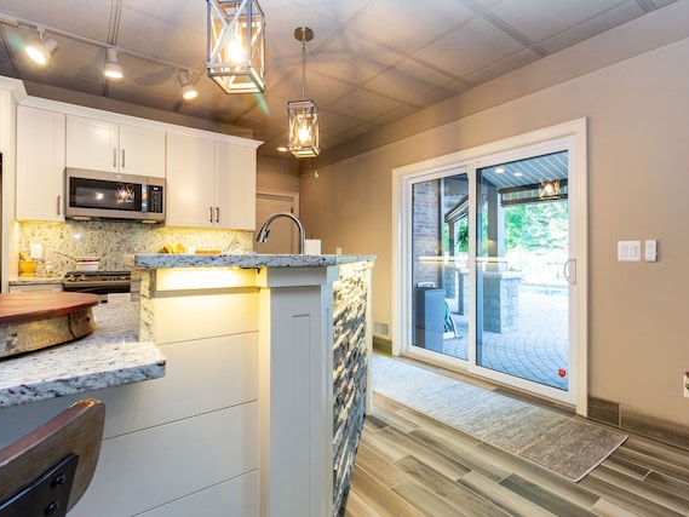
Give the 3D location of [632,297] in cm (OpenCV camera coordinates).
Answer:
(189, 25, 243)

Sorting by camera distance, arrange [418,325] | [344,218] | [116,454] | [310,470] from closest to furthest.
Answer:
1. [116,454]
2. [310,470]
3. [418,325]
4. [344,218]

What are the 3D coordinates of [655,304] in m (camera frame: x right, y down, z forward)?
(1.96, 0.29, 2.33)

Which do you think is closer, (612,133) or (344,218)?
(612,133)

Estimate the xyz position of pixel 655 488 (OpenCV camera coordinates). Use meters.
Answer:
(1.52, 1.13, 1.81)

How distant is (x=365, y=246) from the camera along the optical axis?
15.3ft

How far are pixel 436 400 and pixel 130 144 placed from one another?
369 cm

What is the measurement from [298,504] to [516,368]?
261 centimetres

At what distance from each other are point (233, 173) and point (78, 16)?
1.99m

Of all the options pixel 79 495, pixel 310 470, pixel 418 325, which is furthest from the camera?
pixel 418 325

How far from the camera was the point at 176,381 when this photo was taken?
95cm

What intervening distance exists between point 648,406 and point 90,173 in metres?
4.73

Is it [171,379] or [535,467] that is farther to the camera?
[535,467]

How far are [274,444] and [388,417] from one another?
1671 millimetres

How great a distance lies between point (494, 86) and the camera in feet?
10.6

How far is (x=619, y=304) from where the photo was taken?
2489mm

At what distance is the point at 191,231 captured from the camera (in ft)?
13.7

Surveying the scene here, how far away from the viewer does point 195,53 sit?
2.82 meters

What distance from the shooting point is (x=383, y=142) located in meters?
4.38

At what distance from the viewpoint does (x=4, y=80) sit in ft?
8.96

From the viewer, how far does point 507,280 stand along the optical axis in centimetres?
326

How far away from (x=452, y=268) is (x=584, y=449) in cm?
194
